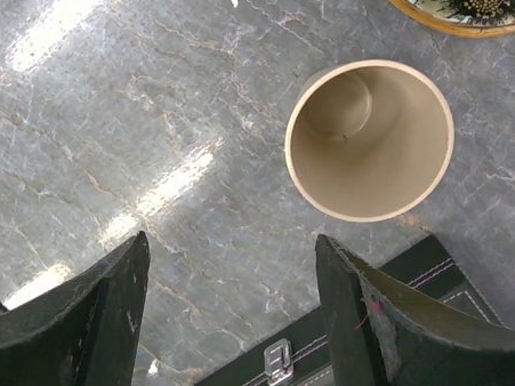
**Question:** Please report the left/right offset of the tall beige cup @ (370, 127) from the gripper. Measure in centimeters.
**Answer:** right 10.8 cm

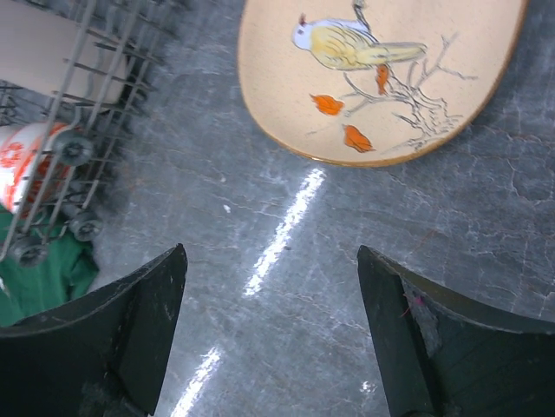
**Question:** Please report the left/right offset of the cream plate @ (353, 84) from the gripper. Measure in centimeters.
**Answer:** right 6.1 cm

